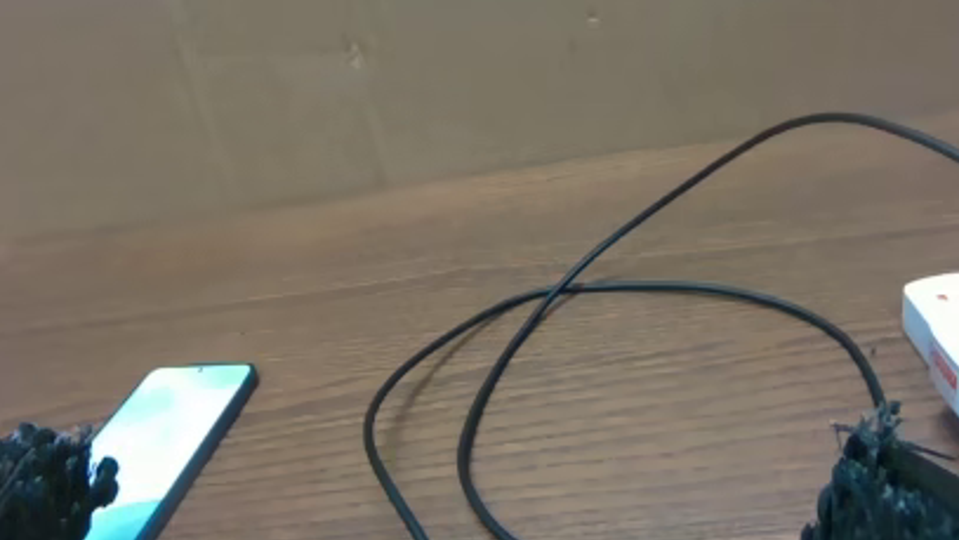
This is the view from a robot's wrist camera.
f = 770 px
**How far am I from the phone, measured at the fingertips, in centimeters? Answer in a sentence.**
The phone is 36.5 centimetres away.

